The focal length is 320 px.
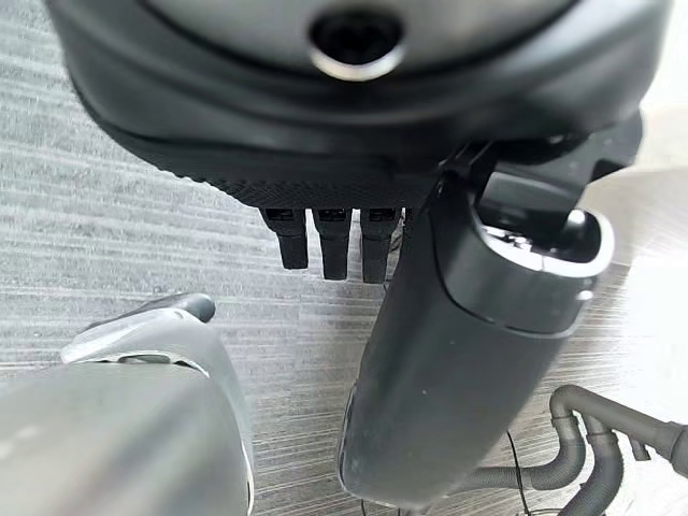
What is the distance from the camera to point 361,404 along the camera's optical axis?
0.083 metres

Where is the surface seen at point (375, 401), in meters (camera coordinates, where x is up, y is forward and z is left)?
(-0.031, 0.077, -0.004)

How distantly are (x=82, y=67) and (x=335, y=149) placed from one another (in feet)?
0.121

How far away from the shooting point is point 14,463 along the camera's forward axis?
137 mm

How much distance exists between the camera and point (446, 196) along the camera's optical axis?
0.198 ft

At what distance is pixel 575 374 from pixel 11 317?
144.2cm

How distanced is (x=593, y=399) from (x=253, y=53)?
1.181m

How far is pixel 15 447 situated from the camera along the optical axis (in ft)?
0.474

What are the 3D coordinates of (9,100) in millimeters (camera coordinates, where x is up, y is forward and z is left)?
(227, 423, 469)

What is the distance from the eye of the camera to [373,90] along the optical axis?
0.046 metres

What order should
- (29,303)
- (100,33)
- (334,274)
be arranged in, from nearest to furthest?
1. (100,33)
2. (334,274)
3. (29,303)

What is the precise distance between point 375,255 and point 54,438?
7.13 inches

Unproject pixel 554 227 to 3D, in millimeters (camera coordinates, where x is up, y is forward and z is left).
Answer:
(8, 58, -35)

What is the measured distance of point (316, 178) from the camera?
6.5cm

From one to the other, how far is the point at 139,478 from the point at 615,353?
1536 millimetres

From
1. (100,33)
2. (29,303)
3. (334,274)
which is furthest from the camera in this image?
(29,303)

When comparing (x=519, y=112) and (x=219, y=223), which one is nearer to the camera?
(x=519, y=112)

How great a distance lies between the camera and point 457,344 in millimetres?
60

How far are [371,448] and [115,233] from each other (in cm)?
57.1

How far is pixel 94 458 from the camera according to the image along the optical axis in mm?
154

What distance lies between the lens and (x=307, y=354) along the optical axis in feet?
2.195

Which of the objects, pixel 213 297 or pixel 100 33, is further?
pixel 213 297

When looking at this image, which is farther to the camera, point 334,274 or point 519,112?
point 334,274
